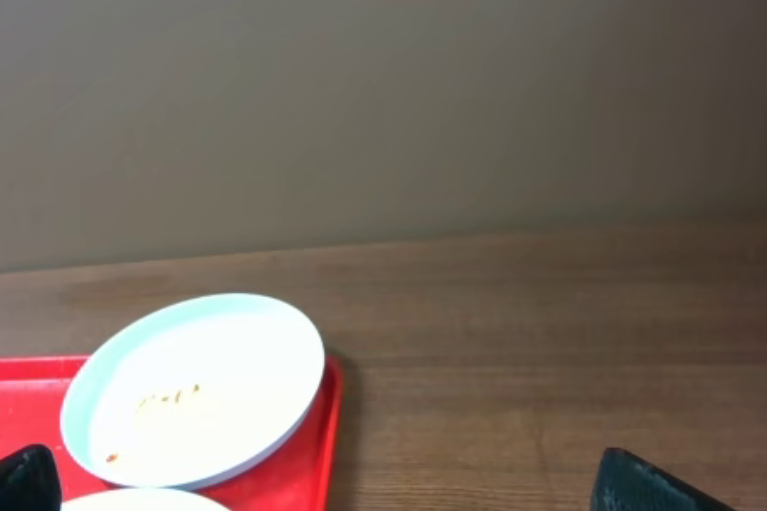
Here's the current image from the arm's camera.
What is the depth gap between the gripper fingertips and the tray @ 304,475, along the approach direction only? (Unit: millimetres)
177
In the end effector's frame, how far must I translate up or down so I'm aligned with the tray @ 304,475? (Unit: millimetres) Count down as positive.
178
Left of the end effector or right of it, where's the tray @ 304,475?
left
